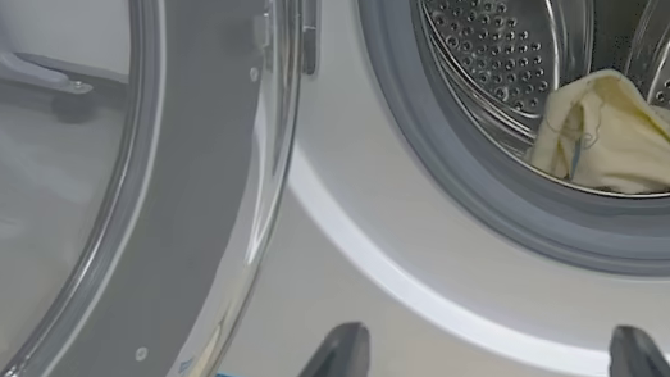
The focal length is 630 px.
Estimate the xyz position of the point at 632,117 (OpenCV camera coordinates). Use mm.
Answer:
(217, -55, 432)

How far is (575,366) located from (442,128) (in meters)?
0.190

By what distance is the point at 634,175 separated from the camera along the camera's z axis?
0.423 metres

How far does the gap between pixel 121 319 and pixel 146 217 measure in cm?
4.1

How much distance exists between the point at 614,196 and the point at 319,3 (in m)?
0.234

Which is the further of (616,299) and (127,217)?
(616,299)

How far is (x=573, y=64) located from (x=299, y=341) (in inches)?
16.78

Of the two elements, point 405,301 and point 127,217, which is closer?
point 127,217

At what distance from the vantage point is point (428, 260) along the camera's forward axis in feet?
1.367

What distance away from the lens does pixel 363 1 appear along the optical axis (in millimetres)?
349

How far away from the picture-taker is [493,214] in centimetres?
38.4

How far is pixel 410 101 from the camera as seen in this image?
1.204 ft

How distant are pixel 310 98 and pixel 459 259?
13.9 centimetres

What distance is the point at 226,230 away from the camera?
9.29 inches

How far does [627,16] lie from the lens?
620 millimetres

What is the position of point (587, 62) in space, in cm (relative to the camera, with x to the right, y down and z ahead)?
(27.1, -14.0, 65.1)

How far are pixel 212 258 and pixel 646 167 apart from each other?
32.4cm

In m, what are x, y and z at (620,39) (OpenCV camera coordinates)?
(0.300, -0.162, 0.632)

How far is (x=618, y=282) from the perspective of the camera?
1.247 ft

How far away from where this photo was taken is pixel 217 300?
22.9 cm
